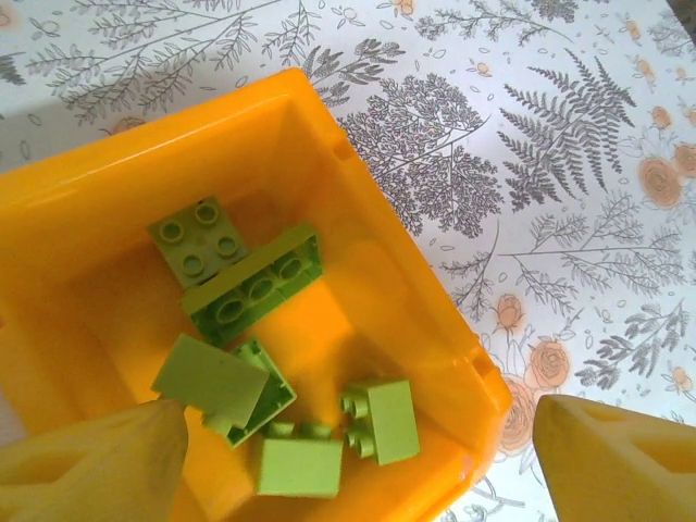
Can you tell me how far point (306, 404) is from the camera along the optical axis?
0.644 feet

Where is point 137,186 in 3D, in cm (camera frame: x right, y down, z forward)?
(-7.0, -2.5, 13.8)

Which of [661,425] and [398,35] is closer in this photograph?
[661,425]

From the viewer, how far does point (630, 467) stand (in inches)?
2.48

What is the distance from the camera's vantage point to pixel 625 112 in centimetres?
31.6

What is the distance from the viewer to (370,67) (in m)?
0.253

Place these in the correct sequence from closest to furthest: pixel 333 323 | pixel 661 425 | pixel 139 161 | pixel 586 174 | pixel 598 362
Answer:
pixel 661 425 → pixel 139 161 → pixel 333 323 → pixel 598 362 → pixel 586 174

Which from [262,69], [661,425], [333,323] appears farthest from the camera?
[262,69]

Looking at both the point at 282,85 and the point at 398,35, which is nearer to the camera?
the point at 282,85

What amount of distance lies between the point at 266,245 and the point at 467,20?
0.224m

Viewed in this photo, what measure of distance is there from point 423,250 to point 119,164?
6.24 inches

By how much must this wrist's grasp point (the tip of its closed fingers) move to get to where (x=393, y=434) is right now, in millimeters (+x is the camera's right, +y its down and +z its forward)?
(15, 37, 80)

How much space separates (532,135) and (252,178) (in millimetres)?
195

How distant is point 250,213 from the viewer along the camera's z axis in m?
0.207

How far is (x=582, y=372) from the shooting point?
0.251m

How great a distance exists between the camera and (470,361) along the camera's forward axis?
5.66 inches

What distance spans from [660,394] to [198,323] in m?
0.282

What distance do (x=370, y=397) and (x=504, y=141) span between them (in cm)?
18.9

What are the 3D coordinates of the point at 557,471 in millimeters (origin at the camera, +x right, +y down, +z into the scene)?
(42, 42, 85)

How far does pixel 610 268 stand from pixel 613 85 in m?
0.147

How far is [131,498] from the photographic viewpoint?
73 millimetres

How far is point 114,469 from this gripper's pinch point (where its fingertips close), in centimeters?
4.8

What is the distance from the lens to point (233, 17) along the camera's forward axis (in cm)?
23.2

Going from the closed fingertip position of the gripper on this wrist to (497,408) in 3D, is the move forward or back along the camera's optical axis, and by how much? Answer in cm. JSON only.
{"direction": "forward", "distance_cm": 5.0}

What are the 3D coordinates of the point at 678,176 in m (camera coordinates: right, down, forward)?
(0.247, -0.064, 0.318)

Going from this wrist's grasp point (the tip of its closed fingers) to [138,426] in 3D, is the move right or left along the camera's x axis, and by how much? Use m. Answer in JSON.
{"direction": "left", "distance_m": 0.041}

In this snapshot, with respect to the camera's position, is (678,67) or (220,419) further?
(678,67)
